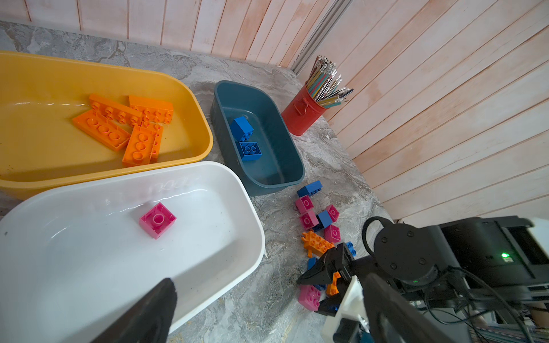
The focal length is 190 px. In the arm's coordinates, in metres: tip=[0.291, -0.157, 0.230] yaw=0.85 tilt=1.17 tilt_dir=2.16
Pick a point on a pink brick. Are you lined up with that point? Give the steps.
Pink brick: at (159, 218)
Where the gripper would land if lowered vertically: (191, 310)
Offset right in the image ≈ -0.054 m
Offset up in the image ≈ 0.100 m
Image right, in the arm's axes = (cos(yaw), sin(yaw)) = (cos(0.85), sin(0.85)) = (0.660, 0.751)
Image up, in the arm's axes = (-sin(yaw), cos(yaw)) = (-0.751, 0.660)
Move = offset right × image right + offset up × image up = -0.054 × (0.660, 0.751) + 0.100 × (-0.751, 0.660) = (-0.111, 0.025) m
Target = tip + move = (0.291, -0.157) + (-0.111, 0.025) = (0.180, -0.132) m
Length of the move = √((-0.111)² + 0.025²) = 0.114 m
Lined up (within 0.02 m)? 0.114 ≥ 0.02, so no
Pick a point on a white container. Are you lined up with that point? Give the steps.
White container: at (83, 261)
Where the gripper would land if lowered vertically: (191, 310)
Offset right in the image ≈ -0.115 m
Offset up in the image ≈ 0.044 m
Image right, in the arm's axes = (cos(yaw), sin(yaw)) = (cos(0.85), sin(0.85)) = (0.660, 0.751)
Image up, in the arm's axes = (-sin(yaw), cos(yaw)) = (-0.751, 0.660)
Move = offset right × image right + offset up × image up = -0.115 × (0.660, 0.751) + 0.044 × (-0.751, 0.660) = (-0.109, -0.057) m
Target = tip + move = (0.291, -0.157) + (-0.109, -0.057) = (0.182, -0.214) m
Length of the move = √((-0.109)² + (-0.057)²) = 0.123 m
Lined up (within 0.02 m)? 0.123 ≥ 0.02, so no
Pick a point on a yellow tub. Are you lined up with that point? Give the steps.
Yellow tub: at (50, 156)
Where the gripper would land if lowered vertically: (191, 310)
Offset right in the image ≈ -0.194 m
Offset up in the image ≈ 0.152 m
Image right, in the arm's axes = (cos(yaw), sin(yaw)) = (cos(0.85), sin(0.85)) = (0.660, 0.751)
Image up, in the arm's axes = (-sin(yaw), cos(yaw)) = (-0.751, 0.660)
Move = offset right × image right + offset up × image up = -0.194 × (0.660, 0.751) + 0.152 × (-0.751, 0.660) = (-0.242, -0.045) m
Target = tip + move = (0.291, -0.157) + (-0.242, -0.045) = (0.049, -0.202) m
Length of the move = √((-0.242)² + (-0.045)²) = 0.246 m
Lined up (within 0.02 m)? 0.246 ≥ 0.02, so no
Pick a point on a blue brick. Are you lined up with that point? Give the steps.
Blue brick: at (241, 127)
Where the gripper would land if lowered vertically: (191, 310)
Offset right in the image ≈ 0.042 m
Offset up in the image ≈ 0.313 m
Image right, in the arm's axes = (cos(yaw), sin(yaw)) = (cos(0.85), sin(0.85)) = (0.660, 0.751)
Image up, in the arm's axes = (-sin(yaw), cos(yaw)) = (-0.751, 0.660)
Move = offset right × image right + offset up × image up = 0.042 × (0.660, 0.751) + 0.313 × (-0.751, 0.660) = (-0.207, 0.238) m
Target = tip + move = (0.291, -0.157) + (-0.207, 0.238) = (0.084, 0.081) m
Length of the move = √((-0.207)² + 0.238²) = 0.315 m
Lined up (within 0.02 m)? 0.315 ≥ 0.02, so no
